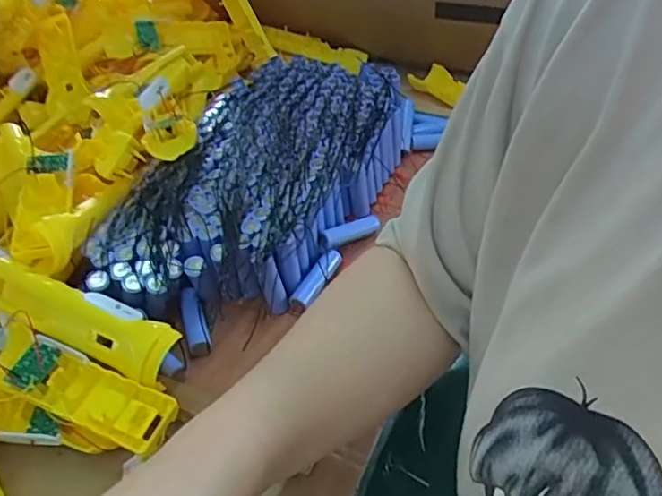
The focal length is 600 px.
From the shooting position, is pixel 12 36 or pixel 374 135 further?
pixel 12 36

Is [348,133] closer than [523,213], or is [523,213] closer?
[523,213]

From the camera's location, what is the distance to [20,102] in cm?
72.2

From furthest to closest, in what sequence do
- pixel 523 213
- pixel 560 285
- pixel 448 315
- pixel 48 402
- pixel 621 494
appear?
1. pixel 48 402
2. pixel 448 315
3. pixel 523 213
4. pixel 560 285
5. pixel 621 494

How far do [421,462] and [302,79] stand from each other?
0.46 meters

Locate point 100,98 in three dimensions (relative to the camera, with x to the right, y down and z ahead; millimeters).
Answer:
(-246, -160, 648)

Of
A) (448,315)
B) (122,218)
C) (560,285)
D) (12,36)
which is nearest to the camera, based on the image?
(560,285)

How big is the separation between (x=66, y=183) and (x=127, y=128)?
4.83 inches

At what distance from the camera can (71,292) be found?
18.18 inches

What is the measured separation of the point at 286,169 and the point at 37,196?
21.9 centimetres

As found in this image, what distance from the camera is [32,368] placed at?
1.449 ft

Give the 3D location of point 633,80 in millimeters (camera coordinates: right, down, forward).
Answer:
(111, -61, 216)

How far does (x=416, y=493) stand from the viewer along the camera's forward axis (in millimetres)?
423

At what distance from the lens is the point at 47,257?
47.8cm

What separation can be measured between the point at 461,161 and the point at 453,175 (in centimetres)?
1.2

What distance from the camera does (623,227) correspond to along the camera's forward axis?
0.21m

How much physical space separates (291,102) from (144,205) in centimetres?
21.5

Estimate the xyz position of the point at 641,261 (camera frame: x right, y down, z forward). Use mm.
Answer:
(108, 5, 204)

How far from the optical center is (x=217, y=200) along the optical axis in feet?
1.79

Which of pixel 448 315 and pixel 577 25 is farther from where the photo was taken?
pixel 448 315

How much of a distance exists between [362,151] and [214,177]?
0.14m

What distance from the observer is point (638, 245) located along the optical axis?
20.7 cm

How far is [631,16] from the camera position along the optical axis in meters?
0.22
